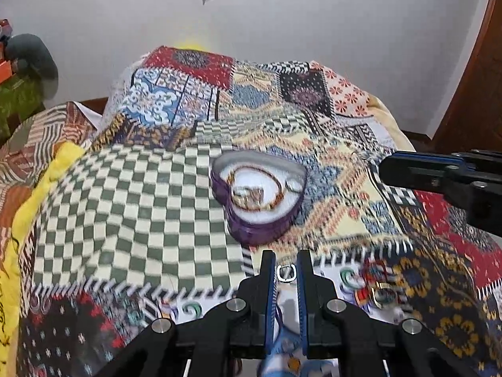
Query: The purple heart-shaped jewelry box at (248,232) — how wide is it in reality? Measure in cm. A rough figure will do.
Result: 9 cm
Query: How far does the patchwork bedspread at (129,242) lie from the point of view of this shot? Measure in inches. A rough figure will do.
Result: 7 in
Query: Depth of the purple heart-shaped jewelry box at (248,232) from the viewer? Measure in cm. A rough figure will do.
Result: 22 cm
